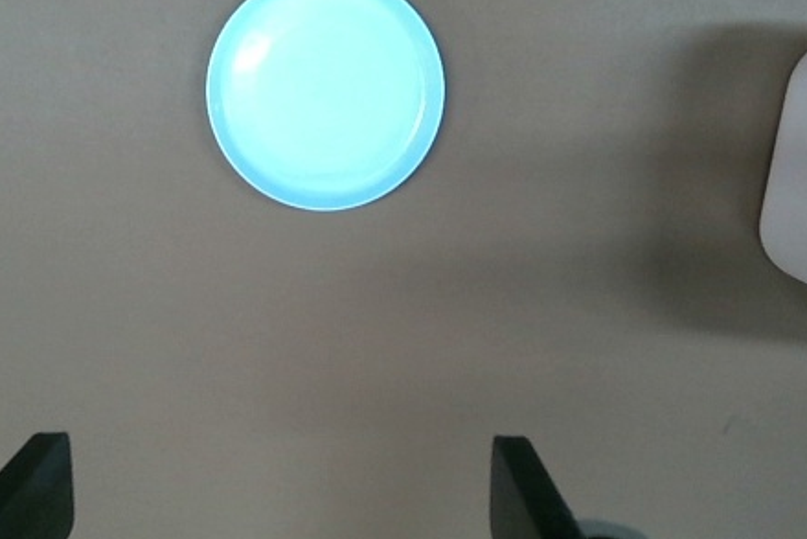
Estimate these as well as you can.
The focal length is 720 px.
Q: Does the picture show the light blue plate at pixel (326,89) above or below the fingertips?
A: In the picture, the light blue plate at pixel (326,89) is above the fingertips.
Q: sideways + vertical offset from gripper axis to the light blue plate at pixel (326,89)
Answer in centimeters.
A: It's 1.0 cm to the right and 12.0 cm up.
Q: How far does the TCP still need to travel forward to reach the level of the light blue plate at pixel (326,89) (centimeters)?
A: 41.7 cm along the approach axis.
